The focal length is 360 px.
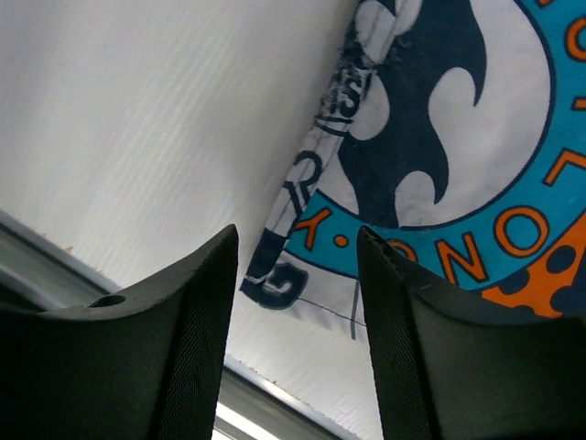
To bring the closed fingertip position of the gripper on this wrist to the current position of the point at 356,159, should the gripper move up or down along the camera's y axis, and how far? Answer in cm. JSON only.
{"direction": "up", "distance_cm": 4.3}

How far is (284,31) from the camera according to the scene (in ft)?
0.548

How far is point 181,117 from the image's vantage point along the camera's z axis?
18.3 centimetres

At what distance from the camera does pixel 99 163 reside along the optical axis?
0.624 ft

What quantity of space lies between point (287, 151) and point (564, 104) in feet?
0.385

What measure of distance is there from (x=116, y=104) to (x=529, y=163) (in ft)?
0.631

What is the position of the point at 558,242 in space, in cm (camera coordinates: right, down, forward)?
(11.1, 0.9, 15.6)

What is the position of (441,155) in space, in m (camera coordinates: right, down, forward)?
(0.061, -0.028, 0.155)

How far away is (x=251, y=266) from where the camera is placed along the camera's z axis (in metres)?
0.186

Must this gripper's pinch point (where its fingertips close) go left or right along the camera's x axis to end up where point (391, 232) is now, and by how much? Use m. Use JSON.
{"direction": "right", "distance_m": 0.043}

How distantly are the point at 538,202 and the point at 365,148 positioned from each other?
75mm

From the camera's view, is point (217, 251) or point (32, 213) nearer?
point (217, 251)

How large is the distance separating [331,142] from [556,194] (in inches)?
3.78

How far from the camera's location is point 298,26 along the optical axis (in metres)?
0.165

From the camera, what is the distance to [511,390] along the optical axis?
0.132ft

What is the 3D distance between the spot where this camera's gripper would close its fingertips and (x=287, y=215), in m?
0.033

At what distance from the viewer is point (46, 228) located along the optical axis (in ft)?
0.644

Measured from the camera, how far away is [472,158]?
154mm

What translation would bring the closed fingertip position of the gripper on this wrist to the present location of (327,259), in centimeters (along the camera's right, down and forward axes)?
(1.5, 0.2, 2.7)

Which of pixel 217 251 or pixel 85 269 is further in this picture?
pixel 85 269

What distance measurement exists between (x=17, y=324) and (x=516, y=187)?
0.551 ft

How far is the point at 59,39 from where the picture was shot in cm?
17.7

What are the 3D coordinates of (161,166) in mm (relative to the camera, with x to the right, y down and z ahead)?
(-70, -28, 189)
